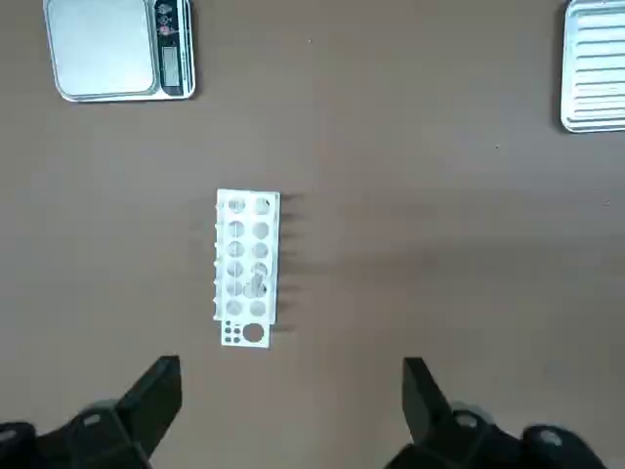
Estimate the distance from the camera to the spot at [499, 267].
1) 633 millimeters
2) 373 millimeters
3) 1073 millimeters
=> 1
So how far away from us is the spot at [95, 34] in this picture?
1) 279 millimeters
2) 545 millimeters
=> 2
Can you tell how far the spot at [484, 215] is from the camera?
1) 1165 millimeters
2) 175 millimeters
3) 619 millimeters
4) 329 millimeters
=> 3
